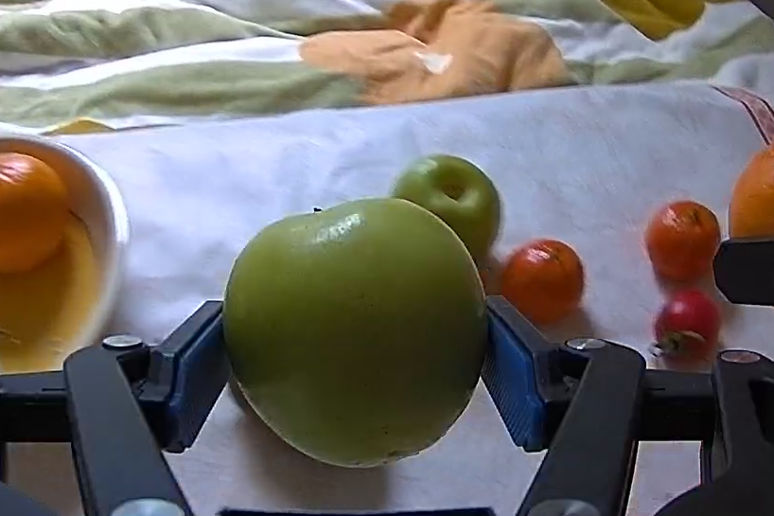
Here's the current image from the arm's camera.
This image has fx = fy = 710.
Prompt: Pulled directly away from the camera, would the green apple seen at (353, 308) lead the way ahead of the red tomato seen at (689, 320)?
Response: no

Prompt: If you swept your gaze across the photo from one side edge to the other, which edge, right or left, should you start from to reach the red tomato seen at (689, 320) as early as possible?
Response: right

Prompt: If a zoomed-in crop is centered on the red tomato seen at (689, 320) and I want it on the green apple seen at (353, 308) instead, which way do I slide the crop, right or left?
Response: left

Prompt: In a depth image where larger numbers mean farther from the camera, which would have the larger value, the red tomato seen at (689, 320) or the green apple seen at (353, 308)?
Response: the red tomato

